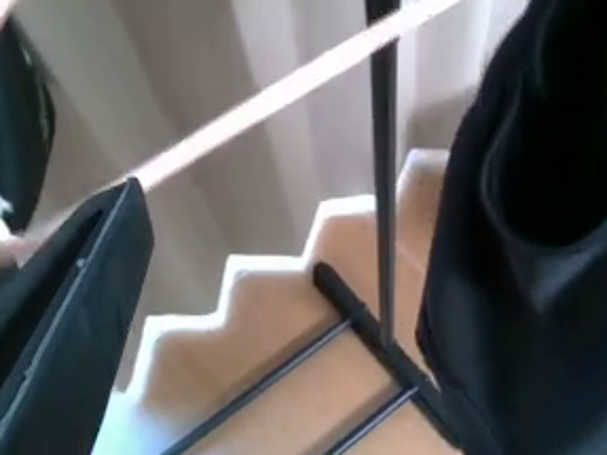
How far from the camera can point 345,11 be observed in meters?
0.894

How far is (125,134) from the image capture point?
87.5 cm

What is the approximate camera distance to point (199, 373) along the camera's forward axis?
1210mm

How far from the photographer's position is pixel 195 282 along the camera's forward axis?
1.200 metres

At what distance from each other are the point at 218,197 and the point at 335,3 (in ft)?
1.148

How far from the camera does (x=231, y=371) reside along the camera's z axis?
3.941 ft

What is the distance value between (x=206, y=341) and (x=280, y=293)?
0.157m

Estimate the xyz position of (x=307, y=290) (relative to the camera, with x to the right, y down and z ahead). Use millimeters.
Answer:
(10, 115, 1262)

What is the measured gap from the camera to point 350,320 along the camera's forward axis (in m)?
1.206

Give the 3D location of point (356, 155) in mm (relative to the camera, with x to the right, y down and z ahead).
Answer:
(93, -125, 1187)

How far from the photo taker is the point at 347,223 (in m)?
1.321

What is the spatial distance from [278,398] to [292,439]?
0.240ft

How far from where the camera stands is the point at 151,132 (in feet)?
2.925

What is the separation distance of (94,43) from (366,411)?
711 millimetres

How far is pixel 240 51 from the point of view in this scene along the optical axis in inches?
32.31

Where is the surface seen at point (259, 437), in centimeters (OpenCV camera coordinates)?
(-7.1, 34.3, 113.5)
